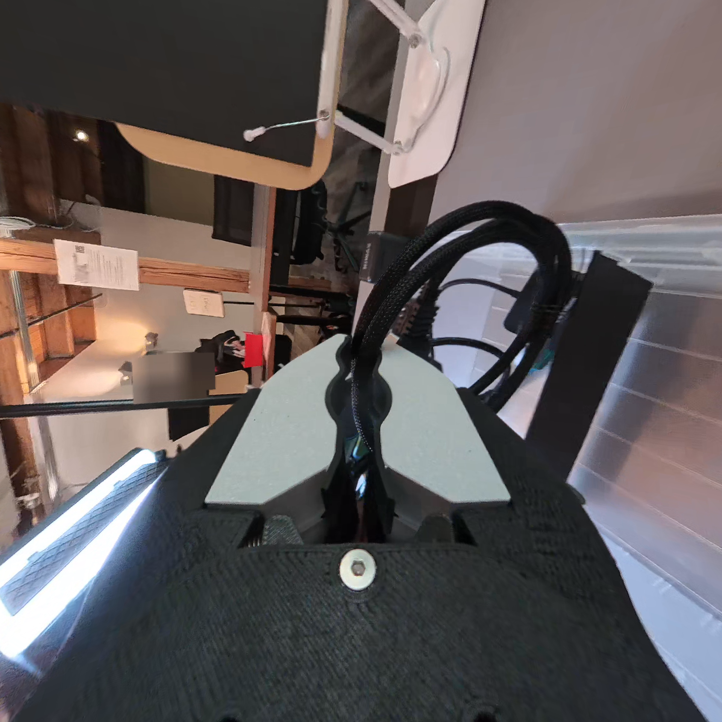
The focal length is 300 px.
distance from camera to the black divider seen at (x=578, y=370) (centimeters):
19.8
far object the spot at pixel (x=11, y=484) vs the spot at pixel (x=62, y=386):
spot at pixel (x=62, y=386)
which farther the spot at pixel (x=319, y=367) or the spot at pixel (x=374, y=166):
spot at pixel (x=374, y=166)
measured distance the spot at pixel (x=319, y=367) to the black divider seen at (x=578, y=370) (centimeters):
18.2
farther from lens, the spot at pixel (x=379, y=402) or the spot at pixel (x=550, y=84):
spot at pixel (x=550, y=84)
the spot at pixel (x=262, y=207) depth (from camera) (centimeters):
162.9
